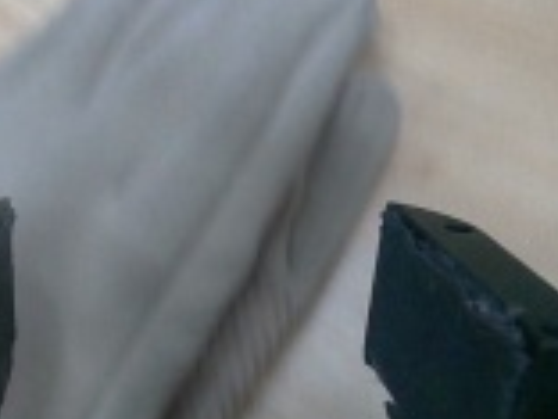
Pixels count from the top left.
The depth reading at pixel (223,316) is 18.0 centimetres.
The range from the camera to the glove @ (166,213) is 18.5 centimetres.
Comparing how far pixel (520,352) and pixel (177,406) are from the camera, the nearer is pixel (520,352).
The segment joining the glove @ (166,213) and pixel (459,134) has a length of 7.6 centimetres.
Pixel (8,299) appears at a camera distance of 9.6 centimetres.
